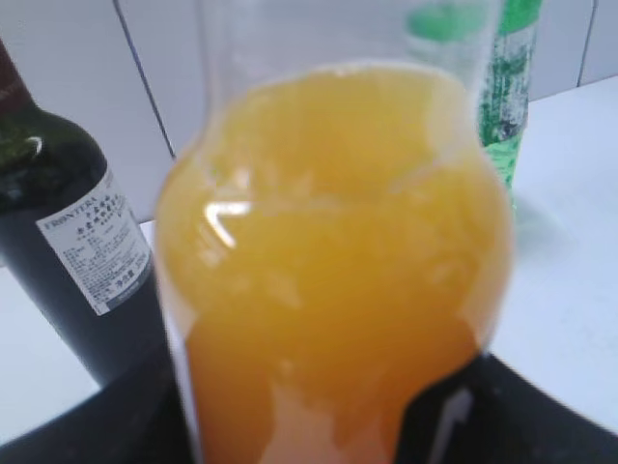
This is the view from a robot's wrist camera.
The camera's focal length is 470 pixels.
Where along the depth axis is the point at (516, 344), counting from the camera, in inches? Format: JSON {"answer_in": 10.4}
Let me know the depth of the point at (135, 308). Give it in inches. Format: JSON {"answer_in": 9.5}
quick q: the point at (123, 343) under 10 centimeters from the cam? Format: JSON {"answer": false}
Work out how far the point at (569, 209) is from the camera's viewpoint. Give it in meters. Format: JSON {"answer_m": 0.345}
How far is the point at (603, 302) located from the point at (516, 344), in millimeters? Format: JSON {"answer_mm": 61}
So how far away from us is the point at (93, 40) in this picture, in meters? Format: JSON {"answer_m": 0.322}
